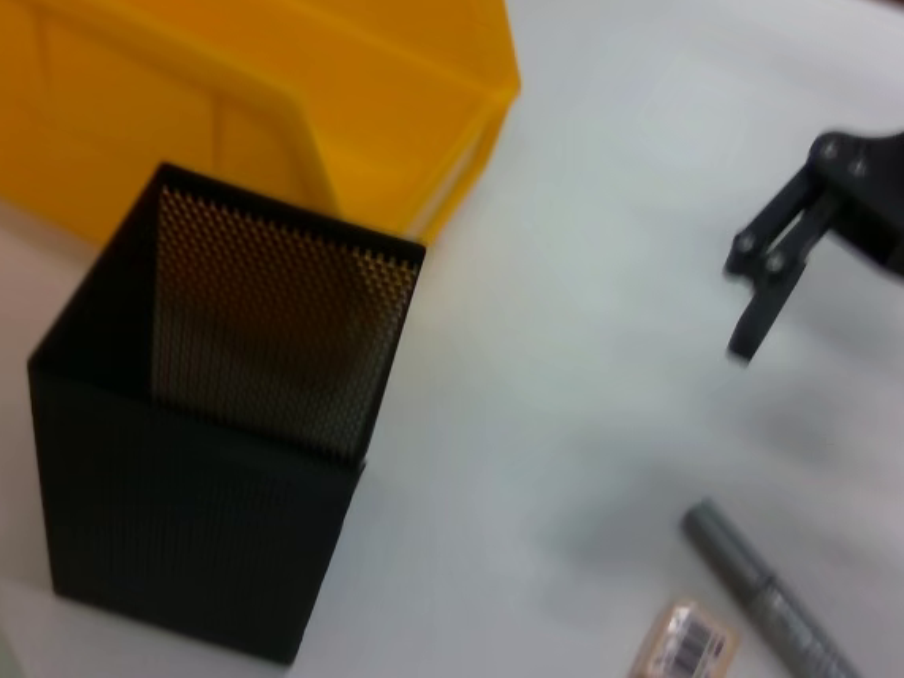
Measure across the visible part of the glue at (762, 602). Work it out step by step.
Real size ~ 1.5 cm
Endpoints: (747, 615), (784, 584)
Size in the image = sqrt((784 - 747)**2 + (615 - 584)**2) = 48 px
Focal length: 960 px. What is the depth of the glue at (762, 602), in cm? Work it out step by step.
Distance = focal length * real size / size in the image = 960 * 1.5 / 48 = 30.0 cm
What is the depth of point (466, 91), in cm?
38.4
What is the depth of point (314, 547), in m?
0.22
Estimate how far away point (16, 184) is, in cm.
36.3
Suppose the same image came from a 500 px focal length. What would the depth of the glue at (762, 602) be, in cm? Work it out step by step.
Distance = focal length * real size / size in the image = 500 * 1.5 / 48 = 15.6 cm
